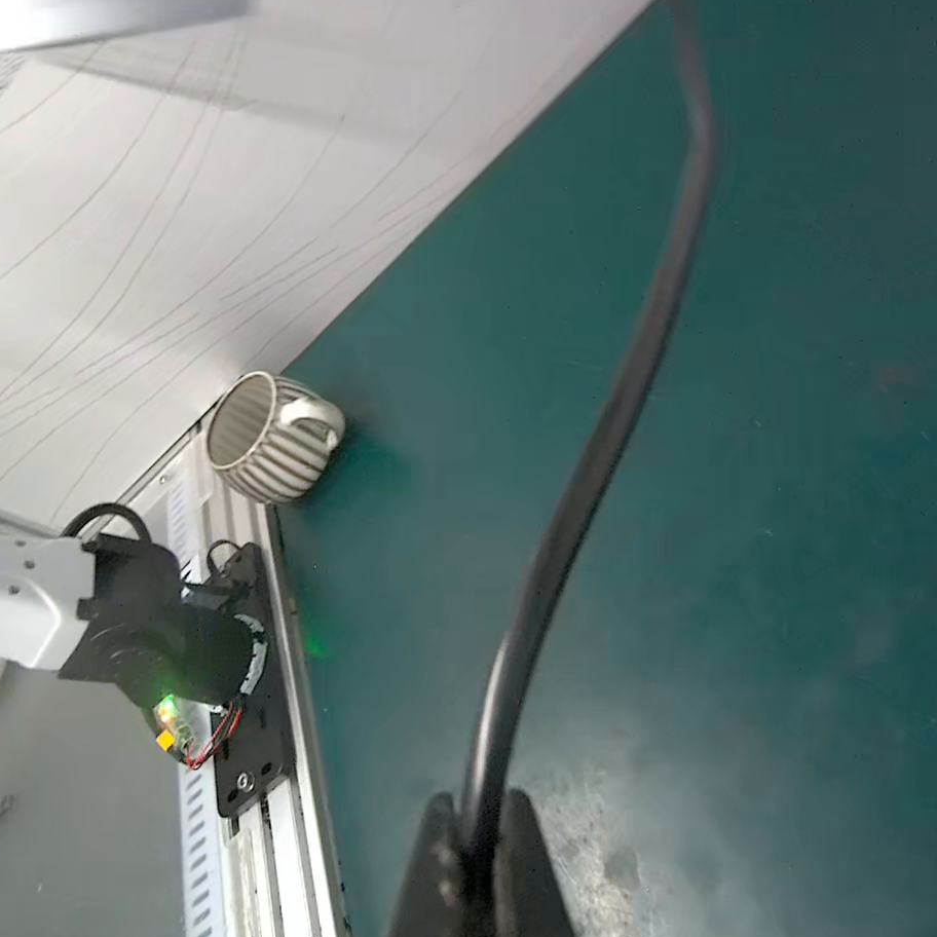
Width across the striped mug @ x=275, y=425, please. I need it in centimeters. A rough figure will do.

Roughly 11 cm.

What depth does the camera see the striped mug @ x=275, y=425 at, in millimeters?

That's 560 mm.

